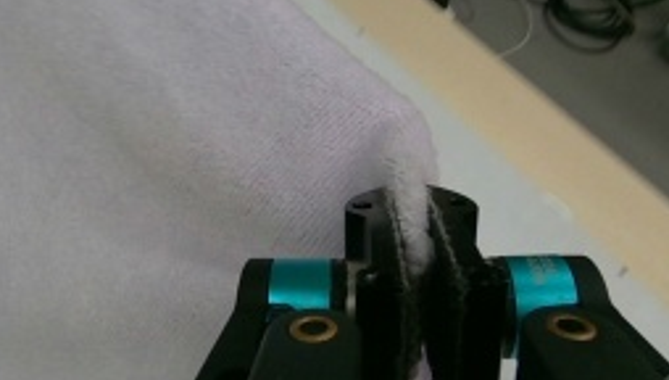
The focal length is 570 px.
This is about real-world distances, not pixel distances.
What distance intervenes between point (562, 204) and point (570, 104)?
3.277 feet

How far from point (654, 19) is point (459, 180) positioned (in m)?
1.369

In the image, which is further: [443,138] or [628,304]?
[443,138]

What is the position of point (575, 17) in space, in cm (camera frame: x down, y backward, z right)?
(-40.9, -136.2, 57.3)

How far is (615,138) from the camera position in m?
1.169

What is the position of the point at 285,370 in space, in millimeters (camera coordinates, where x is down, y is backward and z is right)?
(21, -66, -6)

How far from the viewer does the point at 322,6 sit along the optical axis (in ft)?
1.183

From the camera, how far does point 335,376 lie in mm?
64

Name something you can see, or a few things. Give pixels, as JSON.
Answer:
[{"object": "cloth", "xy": [53, 138]}]

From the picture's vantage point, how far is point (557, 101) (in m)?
1.212

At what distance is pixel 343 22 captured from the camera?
0.354 meters

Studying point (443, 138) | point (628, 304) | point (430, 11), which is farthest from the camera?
point (430, 11)

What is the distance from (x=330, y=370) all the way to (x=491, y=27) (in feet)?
4.486

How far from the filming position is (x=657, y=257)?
0.295 meters

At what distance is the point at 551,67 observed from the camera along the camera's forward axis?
1.270 metres

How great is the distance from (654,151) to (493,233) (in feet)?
3.454

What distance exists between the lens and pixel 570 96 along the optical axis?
122.4 centimetres

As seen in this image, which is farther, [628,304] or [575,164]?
[575,164]
